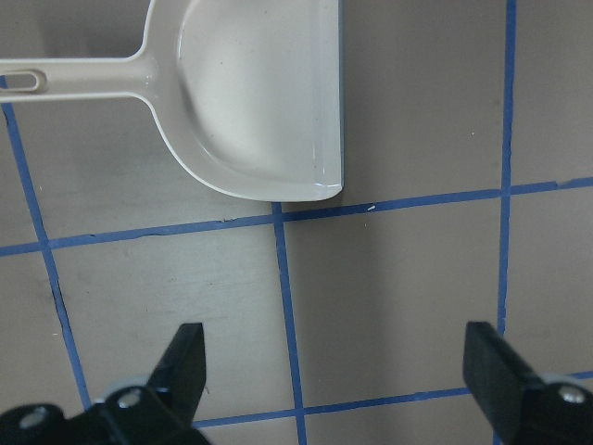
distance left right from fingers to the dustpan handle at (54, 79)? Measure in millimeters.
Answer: Around 210 mm left.
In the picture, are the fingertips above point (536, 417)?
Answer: Yes.
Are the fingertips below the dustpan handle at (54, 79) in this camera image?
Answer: Yes.
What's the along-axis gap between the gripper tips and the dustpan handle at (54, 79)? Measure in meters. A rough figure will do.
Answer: It's 0.20 m.
